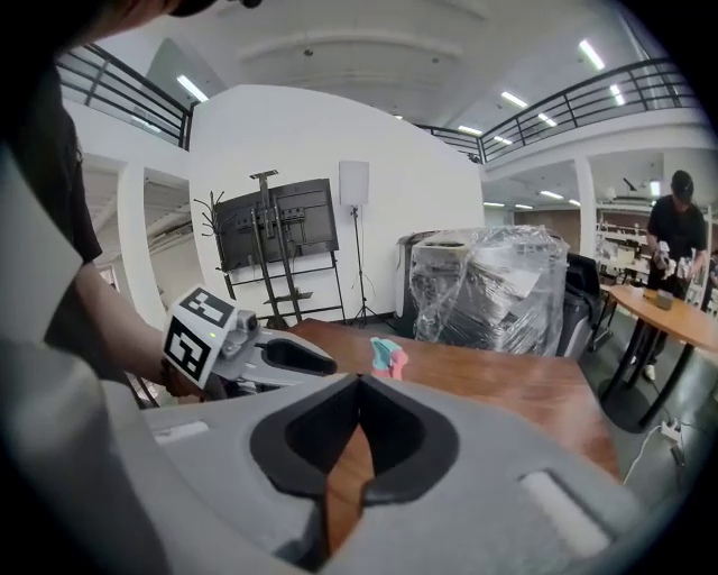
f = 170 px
Question: Can you tell how far the surface at column 338, row 235 is from the camera?
a. 2.5 feet
b. 5.4 feet
c. 1.1 feet
Answer: b

Question: Estimate the distance that separates the surface at column 327, row 255 and the surface at column 438, row 151.
a. 12.3 feet
b. 3.4 feet
c. 23.2 feet
d. 6.5 feet
Answer: d

Question: Find the real distance, not the image one, between the surface at column 331, row 311 and the surface at column 285, row 211.
a. 1.7 feet
b. 0.8 feet
c. 3.6 feet
Answer: c

Question: how far apart the surface at column 312, row 253 and the surface at column 338, row 235
a. 0.5 feet
b. 1.0 feet
Answer: b

Question: Which one's nearer, the surface at column 312, row 253 or the surface at column 206, row 303?
a. the surface at column 206, row 303
b. the surface at column 312, row 253
Answer: a

Question: Need the farther of the surface at column 327, row 255 and the surface at column 285, row 211 from the camera.
a. the surface at column 285, row 211
b. the surface at column 327, row 255
Answer: b

Question: Camera distance of the surface at column 331, row 311?
a. 8.7 feet
b. 6.1 feet
Answer: b

